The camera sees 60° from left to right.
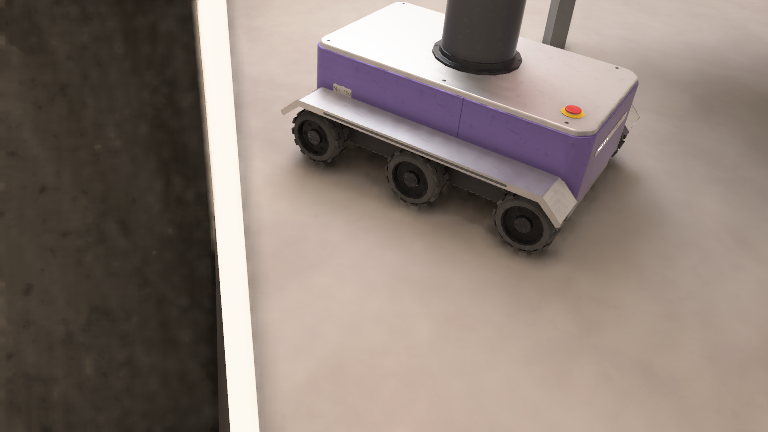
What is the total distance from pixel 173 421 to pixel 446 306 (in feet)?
2.708

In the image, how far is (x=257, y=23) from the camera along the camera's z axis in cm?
232.7

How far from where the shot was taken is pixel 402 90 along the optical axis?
1452 millimetres

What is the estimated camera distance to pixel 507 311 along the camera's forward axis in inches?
49.67

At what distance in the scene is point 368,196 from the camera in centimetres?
153.4

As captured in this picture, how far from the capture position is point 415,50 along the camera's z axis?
59.87 inches

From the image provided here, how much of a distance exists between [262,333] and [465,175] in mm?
583

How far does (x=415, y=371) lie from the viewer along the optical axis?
3.710 ft

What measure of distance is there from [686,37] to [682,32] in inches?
1.97

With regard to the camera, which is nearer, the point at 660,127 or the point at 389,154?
the point at 389,154

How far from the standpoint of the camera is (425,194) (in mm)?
1467

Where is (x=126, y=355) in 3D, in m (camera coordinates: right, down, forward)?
(-0.126, 0.068, 0.324)

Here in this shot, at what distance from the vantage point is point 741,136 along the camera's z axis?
1.890 m

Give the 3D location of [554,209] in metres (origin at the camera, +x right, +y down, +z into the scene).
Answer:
(0.332, -0.013, 1.292)

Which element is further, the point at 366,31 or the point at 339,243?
the point at 366,31

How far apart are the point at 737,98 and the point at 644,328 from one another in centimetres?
120.0

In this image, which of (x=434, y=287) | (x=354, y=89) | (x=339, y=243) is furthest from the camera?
(x=354, y=89)

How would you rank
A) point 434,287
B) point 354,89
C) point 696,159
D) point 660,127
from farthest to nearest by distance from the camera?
point 660,127, point 696,159, point 354,89, point 434,287

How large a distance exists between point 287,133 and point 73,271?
1525mm

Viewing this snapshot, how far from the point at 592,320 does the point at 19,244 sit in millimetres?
1198

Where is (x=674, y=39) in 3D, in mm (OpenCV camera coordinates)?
(1082, -657, 2469)

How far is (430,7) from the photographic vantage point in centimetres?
257.3

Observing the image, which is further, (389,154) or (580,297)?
(389,154)
